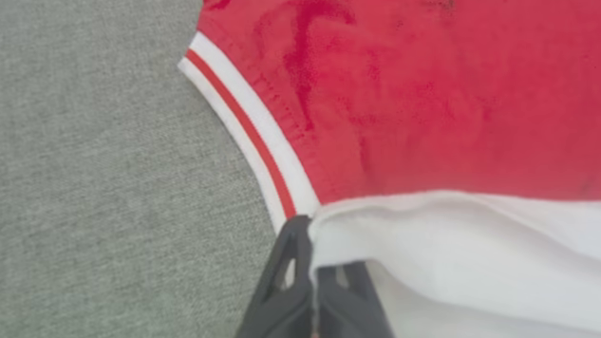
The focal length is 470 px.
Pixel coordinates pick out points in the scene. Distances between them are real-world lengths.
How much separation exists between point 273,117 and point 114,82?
0.065m

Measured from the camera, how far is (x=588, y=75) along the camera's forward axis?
16.6 cm

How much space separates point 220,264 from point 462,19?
0.436 feet

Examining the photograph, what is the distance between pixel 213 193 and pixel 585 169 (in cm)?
12.1

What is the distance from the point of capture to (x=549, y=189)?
142 millimetres

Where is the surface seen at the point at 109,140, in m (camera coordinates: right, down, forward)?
(-0.064, -0.009, 0.164)

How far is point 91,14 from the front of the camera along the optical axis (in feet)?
0.668

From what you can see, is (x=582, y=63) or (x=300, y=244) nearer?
(x=300, y=244)

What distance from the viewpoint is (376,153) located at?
0.150m

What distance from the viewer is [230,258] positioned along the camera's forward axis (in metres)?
0.138

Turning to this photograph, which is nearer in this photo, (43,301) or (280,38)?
(43,301)

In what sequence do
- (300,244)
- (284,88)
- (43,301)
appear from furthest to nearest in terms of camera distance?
(284,88), (43,301), (300,244)

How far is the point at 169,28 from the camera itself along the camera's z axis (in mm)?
195

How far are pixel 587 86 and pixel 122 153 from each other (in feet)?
0.542

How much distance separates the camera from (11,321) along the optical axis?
132mm

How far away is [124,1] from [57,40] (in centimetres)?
3.2

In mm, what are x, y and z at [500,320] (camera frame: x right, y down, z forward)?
(51, 39, 114)

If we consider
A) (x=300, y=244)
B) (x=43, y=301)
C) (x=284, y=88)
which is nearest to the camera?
(x=300, y=244)

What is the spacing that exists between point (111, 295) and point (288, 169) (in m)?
0.063

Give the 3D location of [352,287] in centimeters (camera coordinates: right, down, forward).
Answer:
(1.0, 2.2, 8.5)

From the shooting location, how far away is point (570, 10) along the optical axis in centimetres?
18.6

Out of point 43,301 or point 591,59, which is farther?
point 591,59

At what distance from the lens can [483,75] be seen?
6.59 inches
